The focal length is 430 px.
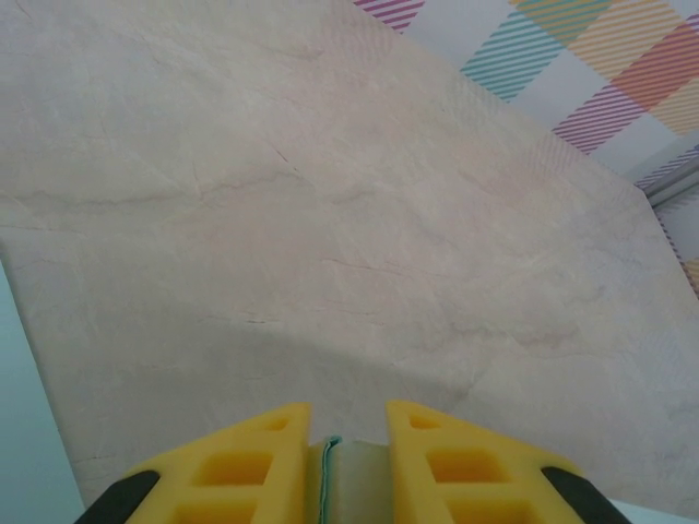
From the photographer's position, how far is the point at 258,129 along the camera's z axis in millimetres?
271

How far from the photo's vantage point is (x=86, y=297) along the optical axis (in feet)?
0.562

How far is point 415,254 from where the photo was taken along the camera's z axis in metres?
0.294

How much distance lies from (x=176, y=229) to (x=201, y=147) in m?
0.058

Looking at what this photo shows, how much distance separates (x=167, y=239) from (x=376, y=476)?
0.530 feet

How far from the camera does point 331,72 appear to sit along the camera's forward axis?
348 millimetres

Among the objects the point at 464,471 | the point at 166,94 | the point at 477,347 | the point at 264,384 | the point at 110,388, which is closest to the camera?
the point at 464,471

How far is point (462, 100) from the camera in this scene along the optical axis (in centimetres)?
46.1

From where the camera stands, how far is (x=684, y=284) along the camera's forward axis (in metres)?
0.559

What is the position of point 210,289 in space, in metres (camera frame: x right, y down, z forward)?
(-0.063, 0.012, 0.202)

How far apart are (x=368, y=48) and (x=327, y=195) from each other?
0.681ft

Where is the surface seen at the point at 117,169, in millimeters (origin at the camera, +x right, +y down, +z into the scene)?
(-109, -45, 205)

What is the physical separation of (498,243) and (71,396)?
1.031ft

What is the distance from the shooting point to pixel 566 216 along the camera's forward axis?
46.0cm

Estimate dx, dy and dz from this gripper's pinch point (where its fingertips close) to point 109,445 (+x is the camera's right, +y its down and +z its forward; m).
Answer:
(-0.084, 0.030, 0.059)

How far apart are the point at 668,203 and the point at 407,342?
0.666 metres

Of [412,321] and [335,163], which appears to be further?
[335,163]

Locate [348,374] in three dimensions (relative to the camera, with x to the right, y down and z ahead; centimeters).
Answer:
(0.3, 5.7, 22.0)

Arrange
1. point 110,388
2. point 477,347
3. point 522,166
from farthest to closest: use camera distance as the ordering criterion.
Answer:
point 522,166
point 477,347
point 110,388

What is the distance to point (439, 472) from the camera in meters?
0.072

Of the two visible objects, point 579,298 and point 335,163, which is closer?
point 335,163

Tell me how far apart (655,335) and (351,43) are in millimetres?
423

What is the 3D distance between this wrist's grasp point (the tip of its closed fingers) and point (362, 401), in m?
0.128

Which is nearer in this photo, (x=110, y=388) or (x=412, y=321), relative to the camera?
(x=110, y=388)

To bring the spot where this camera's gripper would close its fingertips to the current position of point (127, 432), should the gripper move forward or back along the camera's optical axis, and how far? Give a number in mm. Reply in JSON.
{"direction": "forward", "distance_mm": 64}

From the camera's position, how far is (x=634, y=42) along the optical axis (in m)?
0.493

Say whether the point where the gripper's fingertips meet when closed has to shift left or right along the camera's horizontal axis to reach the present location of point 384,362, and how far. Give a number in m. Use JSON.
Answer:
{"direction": "right", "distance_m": 0.022}
